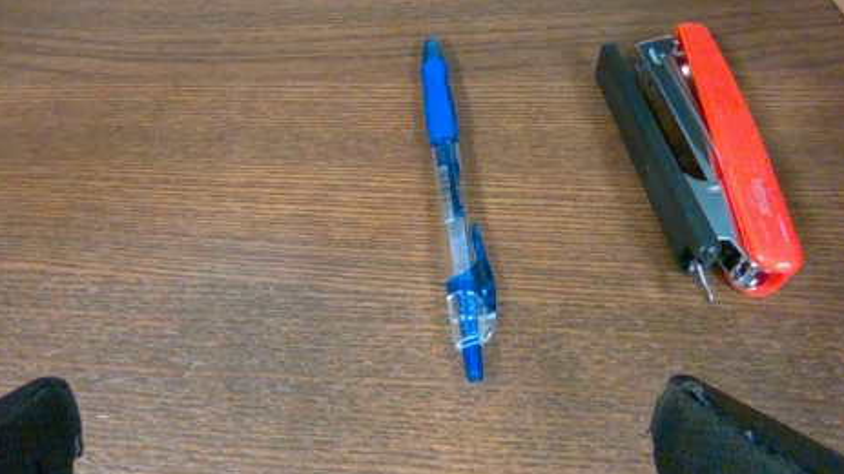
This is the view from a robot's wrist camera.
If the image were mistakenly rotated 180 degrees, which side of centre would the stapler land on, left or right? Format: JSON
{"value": "left"}
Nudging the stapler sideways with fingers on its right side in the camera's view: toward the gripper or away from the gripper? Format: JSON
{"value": "toward the gripper"}
